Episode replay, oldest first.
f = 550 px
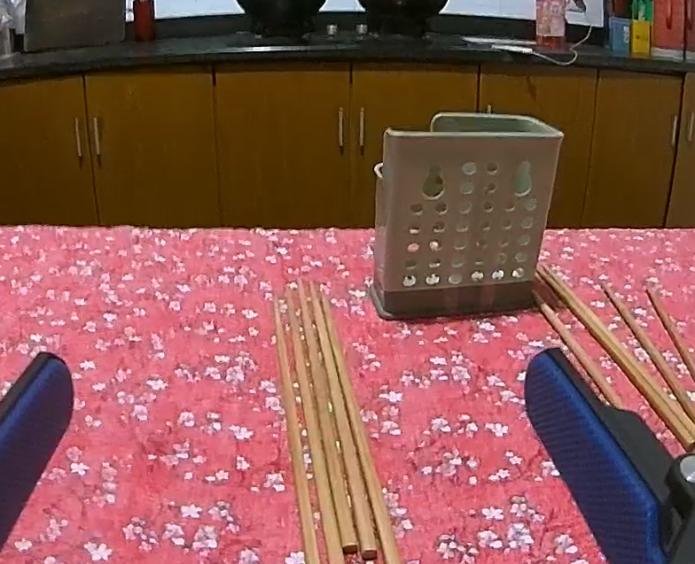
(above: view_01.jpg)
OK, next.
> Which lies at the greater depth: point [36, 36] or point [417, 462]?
My answer is point [36, 36].
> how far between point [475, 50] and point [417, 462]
About 140 cm apart.
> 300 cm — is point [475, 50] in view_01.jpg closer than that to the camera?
Yes.
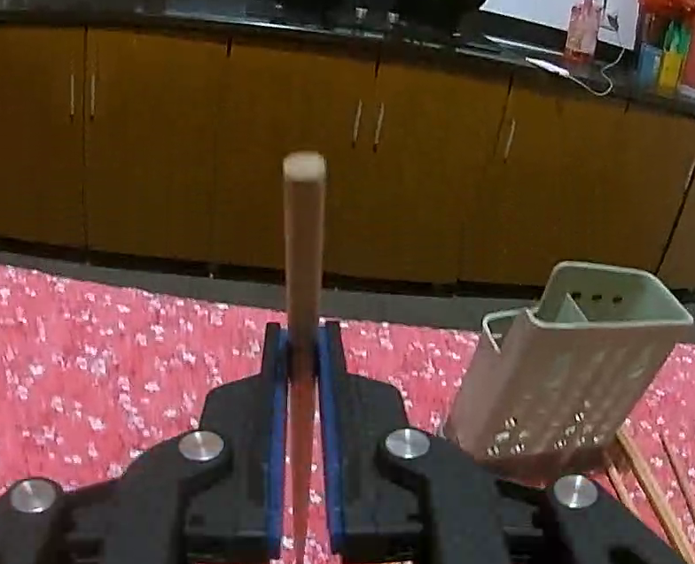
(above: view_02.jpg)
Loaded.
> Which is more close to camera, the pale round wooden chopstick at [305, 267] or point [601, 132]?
Looks like the pale round wooden chopstick at [305, 267].
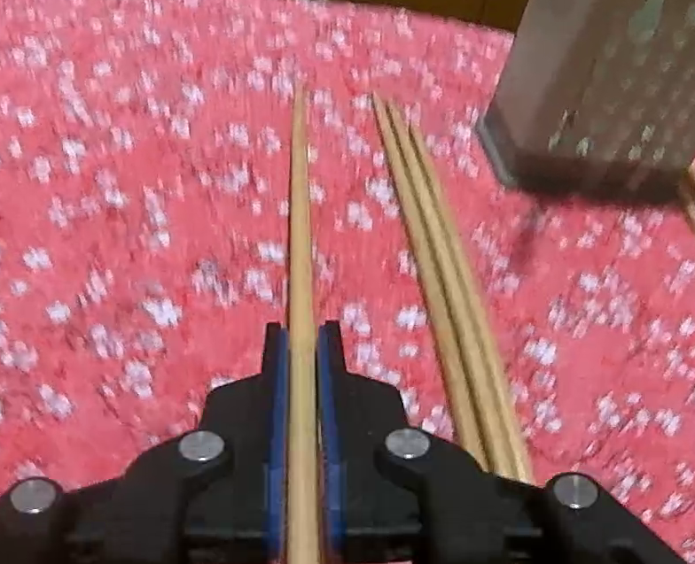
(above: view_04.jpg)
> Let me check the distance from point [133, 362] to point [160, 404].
That's roughly 2 cm.
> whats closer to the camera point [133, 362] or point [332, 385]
The closer one is point [332, 385].
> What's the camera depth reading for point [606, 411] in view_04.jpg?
About 20 cm.
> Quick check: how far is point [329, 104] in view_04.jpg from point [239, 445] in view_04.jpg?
Estimated: 23 cm.
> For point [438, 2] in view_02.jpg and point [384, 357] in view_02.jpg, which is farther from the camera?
Point [438, 2] in view_02.jpg sits farther back.
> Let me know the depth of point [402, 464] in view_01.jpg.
I'd estimate 28 cm.
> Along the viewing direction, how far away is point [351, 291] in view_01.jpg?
Maybe 45 cm.
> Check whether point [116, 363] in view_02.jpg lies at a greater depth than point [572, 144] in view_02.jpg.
No.
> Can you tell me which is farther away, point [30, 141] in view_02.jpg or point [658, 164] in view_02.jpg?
Point [658, 164] in view_02.jpg sits farther back.
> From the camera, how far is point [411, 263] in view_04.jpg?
The depth is 22 cm.
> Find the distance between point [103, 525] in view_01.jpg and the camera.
About 23 cm.
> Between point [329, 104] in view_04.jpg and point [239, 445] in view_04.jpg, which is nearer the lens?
It looks like point [239, 445] in view_04.jpg is nearer.
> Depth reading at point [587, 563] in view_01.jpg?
21 cm from the camera.
